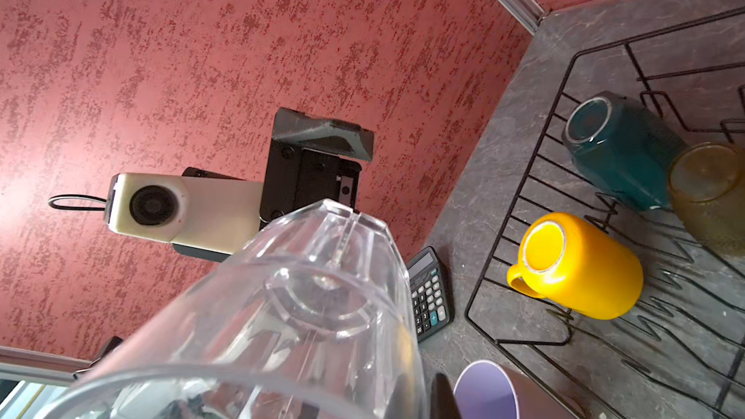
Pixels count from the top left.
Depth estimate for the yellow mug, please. The yellow mug sits 295 mm from the camera.
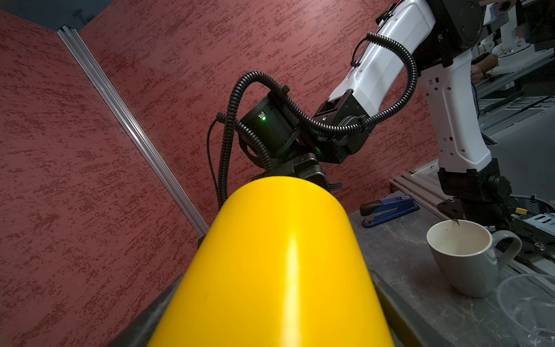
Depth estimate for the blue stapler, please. The blue stapler sits 572 mm from the camera.
